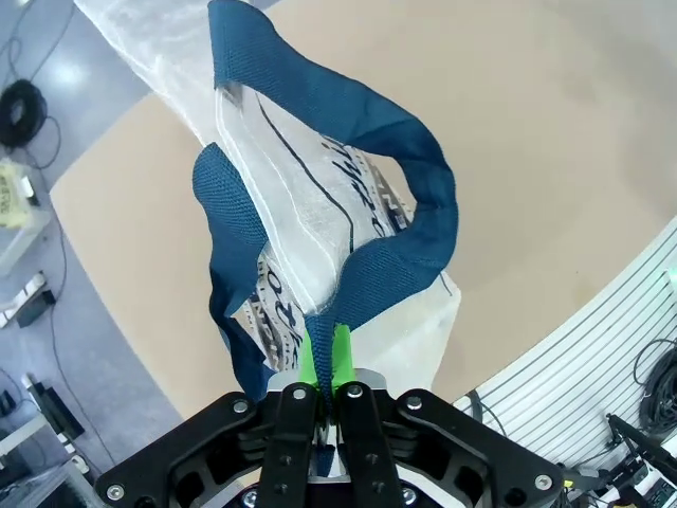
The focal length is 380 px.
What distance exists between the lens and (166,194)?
18.73 inches

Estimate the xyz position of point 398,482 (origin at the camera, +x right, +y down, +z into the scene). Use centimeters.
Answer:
(1.4, 5.0, 7.6)

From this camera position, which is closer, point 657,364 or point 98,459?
point 657,364

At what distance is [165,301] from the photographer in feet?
1.622

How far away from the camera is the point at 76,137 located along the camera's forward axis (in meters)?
1.321

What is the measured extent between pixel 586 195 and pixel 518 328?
0.702ft

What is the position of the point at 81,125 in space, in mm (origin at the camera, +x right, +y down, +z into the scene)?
(-1098, -574, 1313)

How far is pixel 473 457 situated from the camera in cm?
8.4

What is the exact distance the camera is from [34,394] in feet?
4.711

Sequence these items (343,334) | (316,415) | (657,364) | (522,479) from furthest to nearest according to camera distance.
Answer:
(657,364)
(343,334)
(316,415)
(522,479)

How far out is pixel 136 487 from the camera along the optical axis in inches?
2.76

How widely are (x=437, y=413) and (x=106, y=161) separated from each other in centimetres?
55.2

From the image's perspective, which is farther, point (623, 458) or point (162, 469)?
point (623, 458)

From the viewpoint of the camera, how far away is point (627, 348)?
0.640 metres

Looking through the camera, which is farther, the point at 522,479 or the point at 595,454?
the point at 595,454

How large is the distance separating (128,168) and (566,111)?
621mm

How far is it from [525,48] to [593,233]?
281 mm

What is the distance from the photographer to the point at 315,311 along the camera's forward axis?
14.2cm

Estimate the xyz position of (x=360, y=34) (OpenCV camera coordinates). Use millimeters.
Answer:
(29, -294, 442)

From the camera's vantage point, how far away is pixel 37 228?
1.317m

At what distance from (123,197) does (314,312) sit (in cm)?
45.9

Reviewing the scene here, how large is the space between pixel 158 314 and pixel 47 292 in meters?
1.441

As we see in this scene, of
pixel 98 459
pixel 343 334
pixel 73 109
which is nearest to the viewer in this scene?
pixel 343 334
